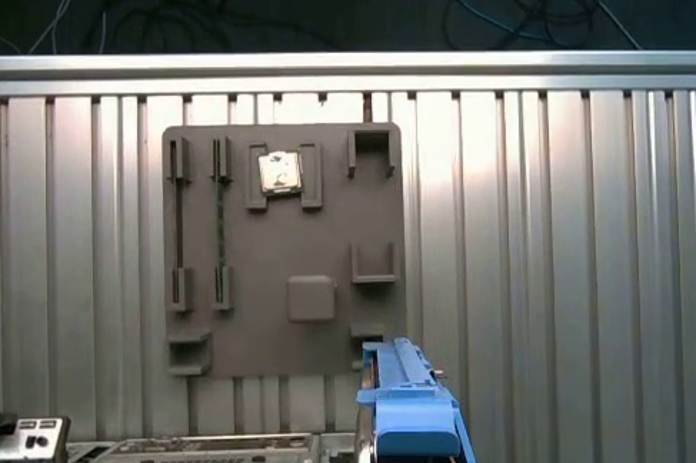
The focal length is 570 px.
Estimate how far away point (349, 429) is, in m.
0.49
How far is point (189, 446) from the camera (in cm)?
45.7
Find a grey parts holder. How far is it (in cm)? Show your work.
Position in the image: (283, 215)
Edges: (281, 125), (287, 374)
Size in pixels = sqrt((287 - 281)**2 + (374 - 125)**2) = 249 px
True size ~ 21.6 cm
Depth = focal length * true size / size in pixels = 570 * 21.6 / 249 = 49.4 cm
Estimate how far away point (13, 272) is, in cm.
48.8
